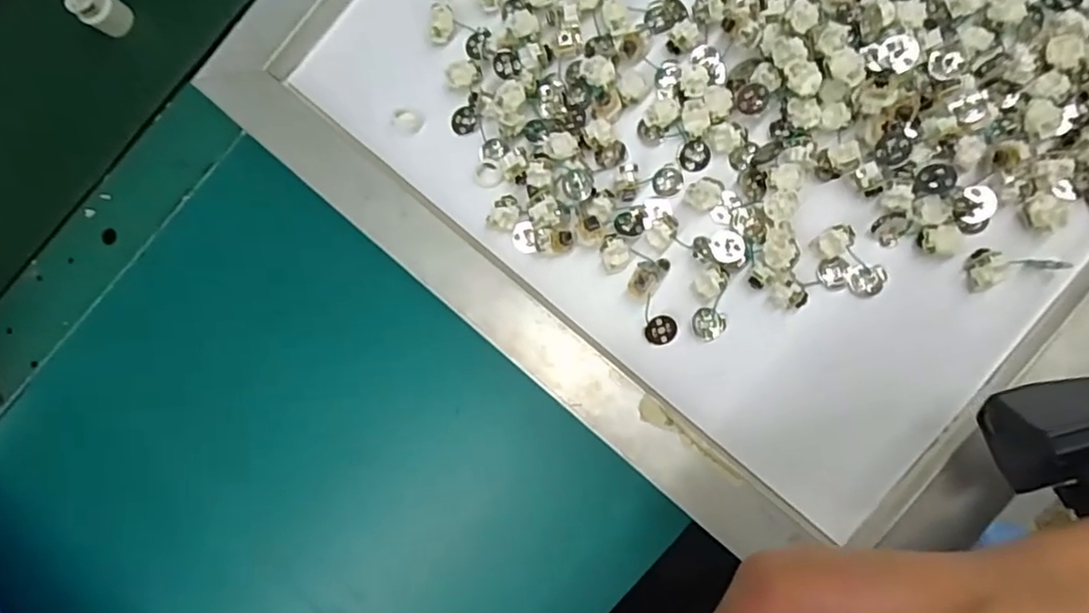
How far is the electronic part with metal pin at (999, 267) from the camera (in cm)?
27.2
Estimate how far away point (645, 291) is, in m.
0.284
